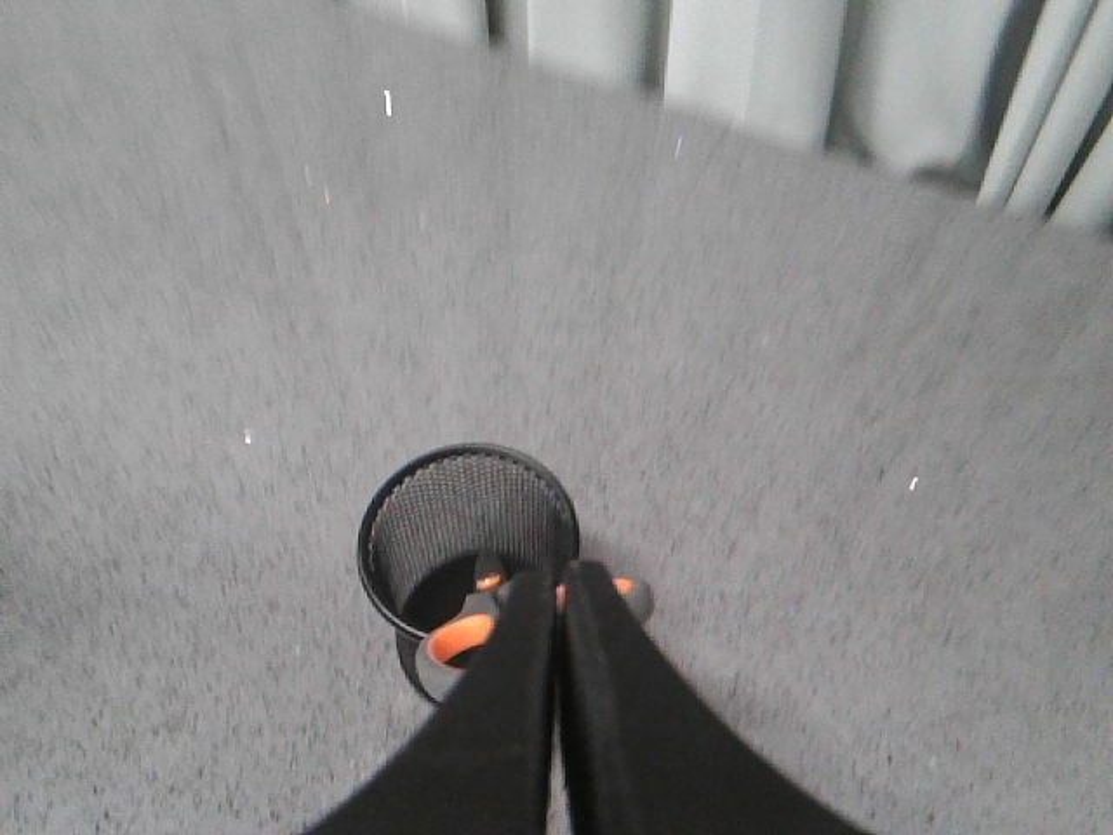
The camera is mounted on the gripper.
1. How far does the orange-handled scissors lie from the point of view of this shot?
29.8cm
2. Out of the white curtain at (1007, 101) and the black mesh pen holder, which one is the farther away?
the white curtain
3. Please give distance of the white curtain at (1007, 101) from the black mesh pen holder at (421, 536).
50.7cm
